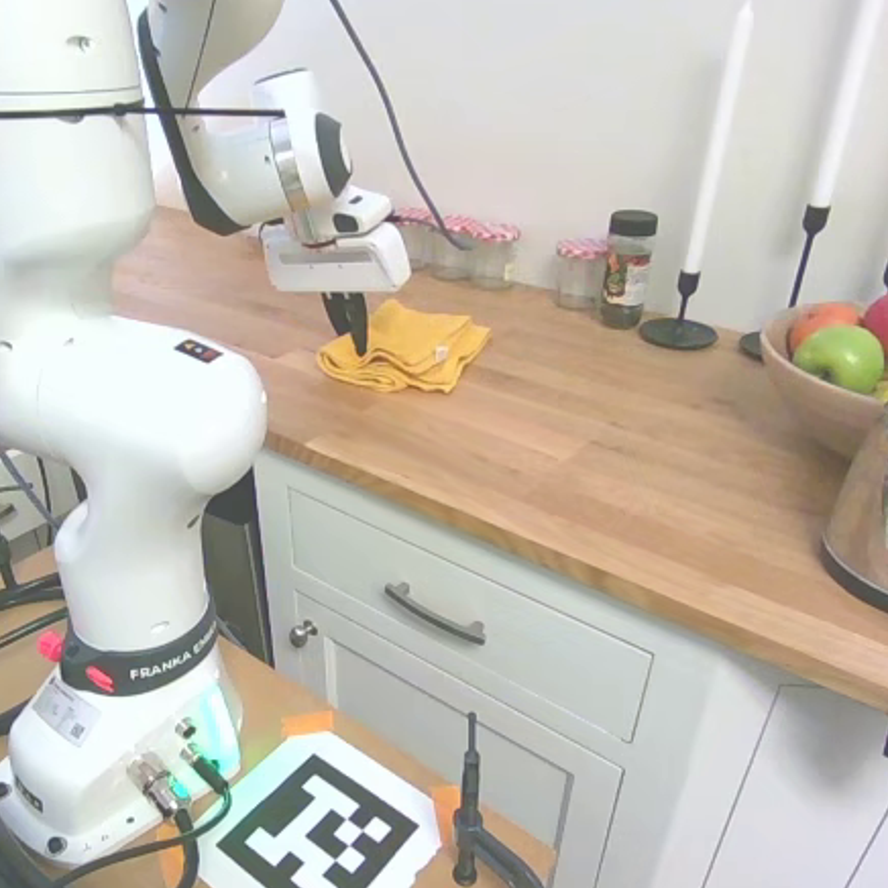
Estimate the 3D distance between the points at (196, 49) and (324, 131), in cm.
18.6
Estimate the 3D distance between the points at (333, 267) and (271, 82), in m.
0.217
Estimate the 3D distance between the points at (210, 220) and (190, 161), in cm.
7.0
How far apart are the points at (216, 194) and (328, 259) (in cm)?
19.6
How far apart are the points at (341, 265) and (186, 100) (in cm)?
30.4
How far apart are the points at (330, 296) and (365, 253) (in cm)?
9.3
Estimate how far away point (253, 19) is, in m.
0.627
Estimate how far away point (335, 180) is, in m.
0.825
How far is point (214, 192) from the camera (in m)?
0.815
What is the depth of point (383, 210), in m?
0.927
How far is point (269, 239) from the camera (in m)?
1.008
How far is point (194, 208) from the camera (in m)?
0.826
